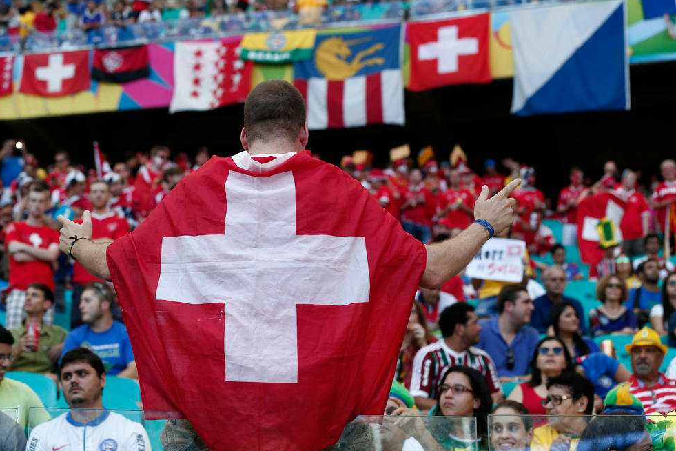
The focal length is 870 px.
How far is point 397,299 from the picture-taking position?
9.25 feet

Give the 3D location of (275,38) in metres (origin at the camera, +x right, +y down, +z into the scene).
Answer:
(-1.17, -3.50, 16.22)

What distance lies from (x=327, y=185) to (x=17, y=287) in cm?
630

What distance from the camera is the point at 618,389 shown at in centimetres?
472

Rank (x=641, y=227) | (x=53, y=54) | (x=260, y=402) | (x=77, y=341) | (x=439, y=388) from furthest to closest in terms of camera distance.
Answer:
(x=53, y=54) → (x=641, y=227) → (x=77, y=341) → (x=439, y=388) → (x=260, y=402)

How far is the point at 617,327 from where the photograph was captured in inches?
315

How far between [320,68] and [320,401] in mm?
13608

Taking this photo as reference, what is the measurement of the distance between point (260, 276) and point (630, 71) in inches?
642

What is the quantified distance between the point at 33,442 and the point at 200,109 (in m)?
14.0

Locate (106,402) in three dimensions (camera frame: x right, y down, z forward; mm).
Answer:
(-1540, 1176, 5773)

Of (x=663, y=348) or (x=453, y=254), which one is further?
(x=663, y=348)

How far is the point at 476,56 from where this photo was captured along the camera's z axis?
15.1 m

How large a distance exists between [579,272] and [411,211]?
2.75 metres

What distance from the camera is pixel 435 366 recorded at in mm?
6156

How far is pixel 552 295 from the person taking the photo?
27.0ft

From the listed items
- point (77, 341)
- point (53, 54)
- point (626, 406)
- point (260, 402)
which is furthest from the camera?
point (53, 54)

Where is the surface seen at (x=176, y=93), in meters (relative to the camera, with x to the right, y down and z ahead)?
(-3.07, -2.50, 16.44)

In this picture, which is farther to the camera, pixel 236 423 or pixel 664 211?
pixel 664 211

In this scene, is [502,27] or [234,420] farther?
[502,27]

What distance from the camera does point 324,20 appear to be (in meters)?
16.3

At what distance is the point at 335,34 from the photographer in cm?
1584

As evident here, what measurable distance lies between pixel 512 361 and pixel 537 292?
1.87 meters

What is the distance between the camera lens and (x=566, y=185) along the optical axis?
20905 mm
